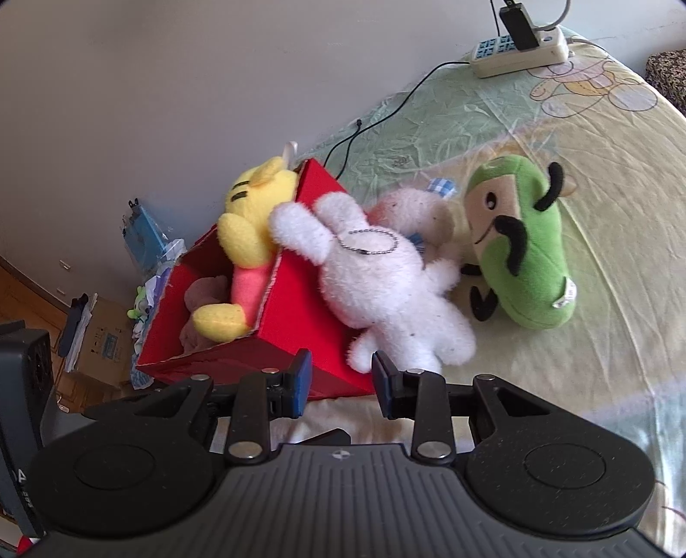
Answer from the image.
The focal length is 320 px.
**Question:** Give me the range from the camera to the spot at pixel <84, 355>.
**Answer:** Maybe 99.8cm.

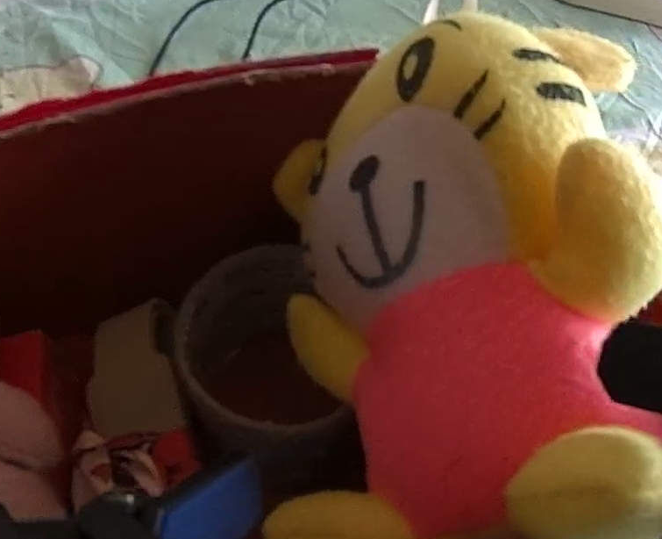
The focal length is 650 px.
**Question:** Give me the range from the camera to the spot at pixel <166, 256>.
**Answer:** Maybe 27.0cm.

